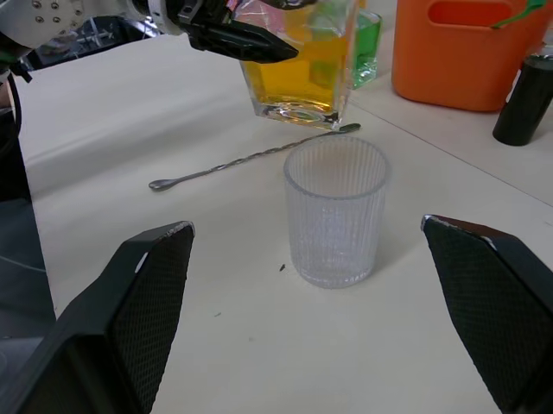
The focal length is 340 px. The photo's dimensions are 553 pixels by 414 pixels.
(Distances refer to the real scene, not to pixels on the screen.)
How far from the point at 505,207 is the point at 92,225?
14.90 inches

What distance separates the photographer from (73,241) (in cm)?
30.8

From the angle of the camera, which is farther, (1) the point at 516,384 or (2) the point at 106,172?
(2) the point at 106,172

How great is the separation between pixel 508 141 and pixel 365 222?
0.249m

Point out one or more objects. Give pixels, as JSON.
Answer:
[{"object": "glass", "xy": [335, 212]}]

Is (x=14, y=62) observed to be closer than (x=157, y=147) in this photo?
Yes

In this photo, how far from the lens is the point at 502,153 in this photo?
35.1cm

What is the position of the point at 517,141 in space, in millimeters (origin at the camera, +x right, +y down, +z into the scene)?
(252, -64, 356)

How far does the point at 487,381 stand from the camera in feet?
0.244

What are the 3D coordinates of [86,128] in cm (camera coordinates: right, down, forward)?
(-25.8, -10.0, 45.6)

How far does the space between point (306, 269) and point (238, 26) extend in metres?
0.196

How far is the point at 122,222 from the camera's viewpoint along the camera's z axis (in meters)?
0.322

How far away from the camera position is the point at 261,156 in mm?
384

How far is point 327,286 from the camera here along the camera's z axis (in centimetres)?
25.7

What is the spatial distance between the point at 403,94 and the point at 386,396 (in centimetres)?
37.1

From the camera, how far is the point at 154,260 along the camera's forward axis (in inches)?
2.85

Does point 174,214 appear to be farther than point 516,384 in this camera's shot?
Yes

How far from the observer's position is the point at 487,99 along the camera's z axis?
1.306ft
